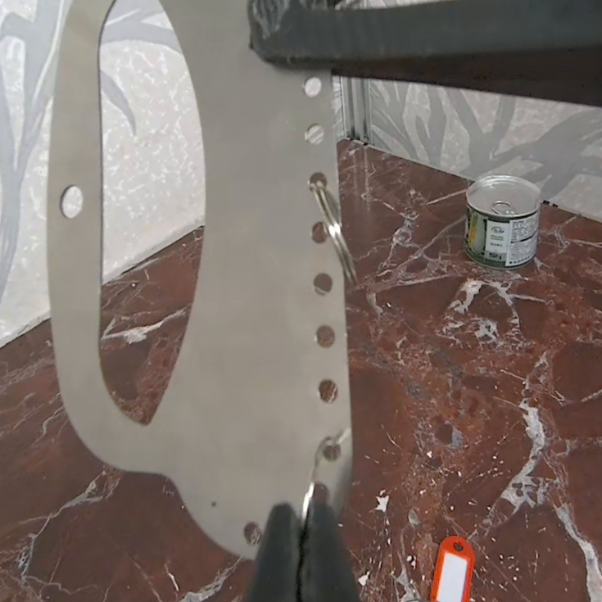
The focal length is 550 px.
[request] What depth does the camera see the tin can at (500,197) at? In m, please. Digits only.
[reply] 0.571
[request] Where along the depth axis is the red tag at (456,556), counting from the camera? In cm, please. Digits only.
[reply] 35.5
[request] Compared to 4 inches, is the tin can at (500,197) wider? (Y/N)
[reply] N
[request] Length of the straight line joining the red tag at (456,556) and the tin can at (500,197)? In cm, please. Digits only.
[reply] 32.9
